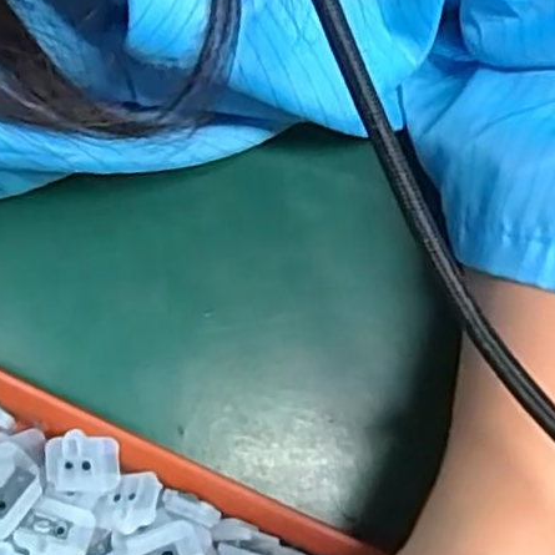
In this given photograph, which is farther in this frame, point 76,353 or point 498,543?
point 76,353

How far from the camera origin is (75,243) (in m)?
0.26

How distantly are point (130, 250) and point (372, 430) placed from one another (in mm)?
98

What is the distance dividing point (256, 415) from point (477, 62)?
12.9 centimetres

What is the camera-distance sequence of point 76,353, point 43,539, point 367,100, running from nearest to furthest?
point 367,100
point 43,539
point 76,353

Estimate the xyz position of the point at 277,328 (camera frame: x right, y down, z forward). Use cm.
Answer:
(0.0, 1.7, 26.2)

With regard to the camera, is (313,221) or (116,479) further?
(313,221)

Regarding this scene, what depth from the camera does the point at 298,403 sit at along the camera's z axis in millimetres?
257

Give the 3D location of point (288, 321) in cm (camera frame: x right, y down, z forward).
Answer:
(0.4, 1.4, 26.3)

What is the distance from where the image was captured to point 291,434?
254 mm

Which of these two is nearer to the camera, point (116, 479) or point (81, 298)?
point (116, 479)

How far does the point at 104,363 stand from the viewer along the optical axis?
25.3 centimetres

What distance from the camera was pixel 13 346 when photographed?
9.92 inches

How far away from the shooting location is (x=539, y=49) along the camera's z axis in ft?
0.78

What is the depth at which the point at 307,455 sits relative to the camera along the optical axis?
0.25 metres

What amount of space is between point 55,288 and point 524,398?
0.15 metres

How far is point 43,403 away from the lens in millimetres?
230

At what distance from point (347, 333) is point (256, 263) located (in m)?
0.04

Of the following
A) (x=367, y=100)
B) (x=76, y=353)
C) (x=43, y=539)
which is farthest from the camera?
(x=76, y=353)

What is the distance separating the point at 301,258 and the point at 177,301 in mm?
43

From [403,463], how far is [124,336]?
0.10 meters

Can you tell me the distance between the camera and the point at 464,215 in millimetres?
240

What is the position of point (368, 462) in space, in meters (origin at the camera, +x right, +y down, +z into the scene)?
(0.029, 0.059, 0.253)
